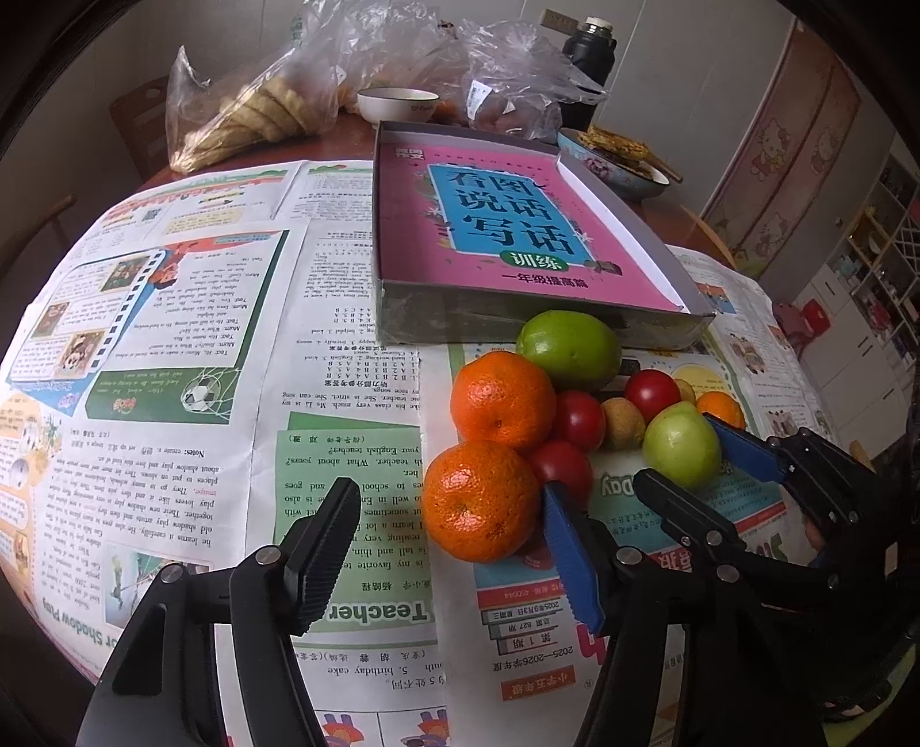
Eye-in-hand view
In reality, the orange at column 480, row 491 is 1.5 inches wide.
Between the white bowl at column 397, row 104 and the orange at column 480, row 491, the nearer to the camera turns out to be the orange.
A straight line from the white bowl at column 397, row 104 to the orange at column 480, row 491 would be 18.2 inches long.
